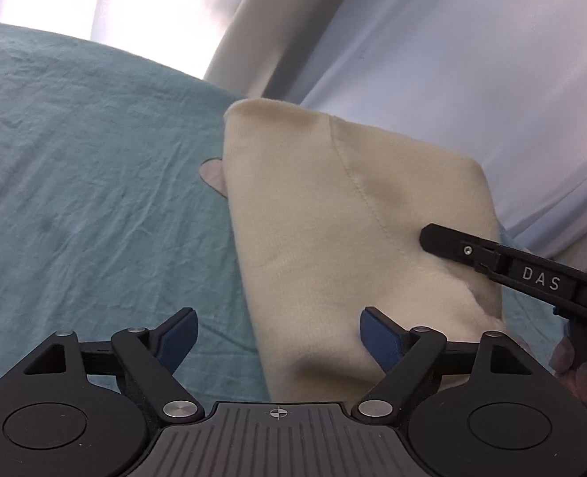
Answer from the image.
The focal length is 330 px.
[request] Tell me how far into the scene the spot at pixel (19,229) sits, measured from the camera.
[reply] 152 millimeters
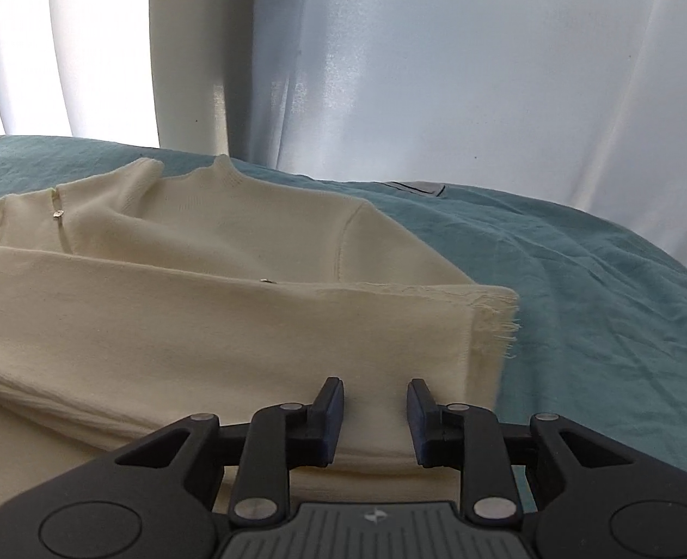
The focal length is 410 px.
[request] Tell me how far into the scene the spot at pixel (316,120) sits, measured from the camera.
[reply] 406 millimeters
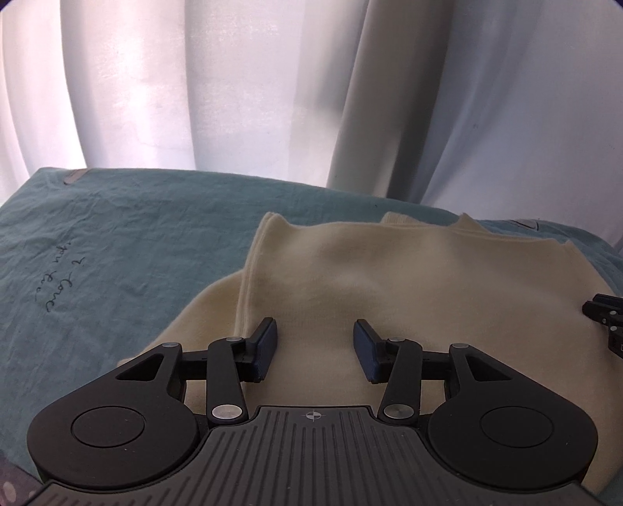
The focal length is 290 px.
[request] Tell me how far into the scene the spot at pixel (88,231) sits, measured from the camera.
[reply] 223 millimeters
